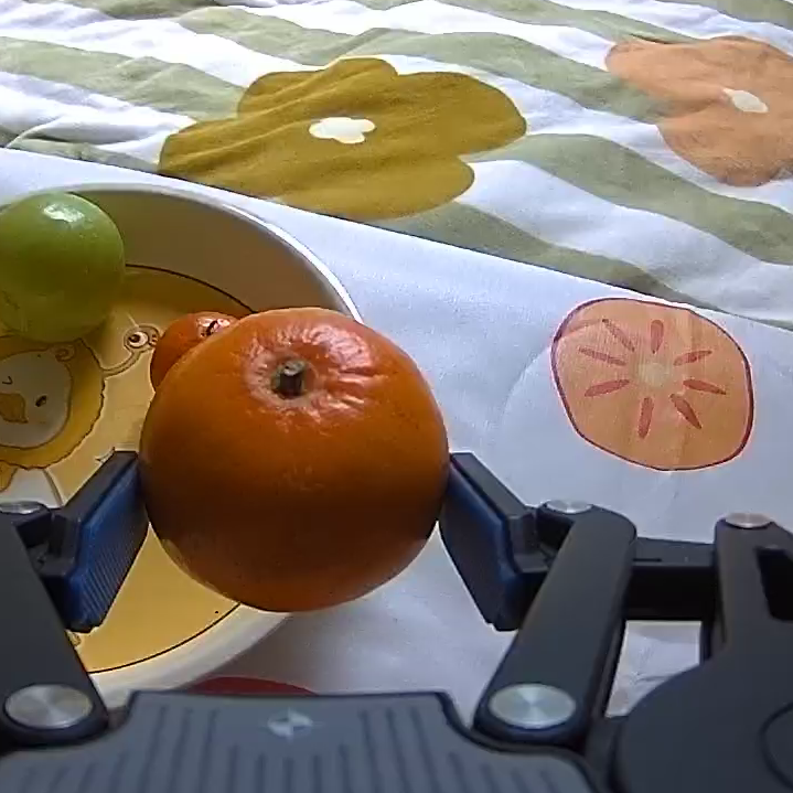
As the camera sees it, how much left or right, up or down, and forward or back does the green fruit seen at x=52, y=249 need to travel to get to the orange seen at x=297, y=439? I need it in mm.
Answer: right by 78 millimeters, then down by 32 millimeters, then back by 145 millimeters
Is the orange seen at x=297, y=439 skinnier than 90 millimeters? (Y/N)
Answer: Y
